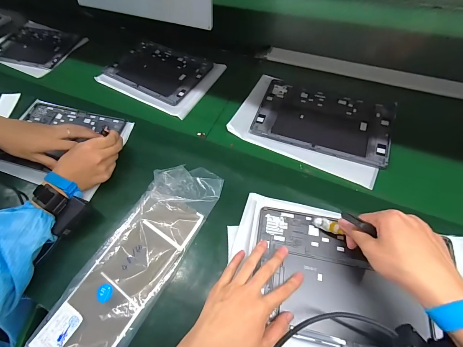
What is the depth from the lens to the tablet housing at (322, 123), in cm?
54.1
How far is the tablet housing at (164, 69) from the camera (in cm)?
67.5
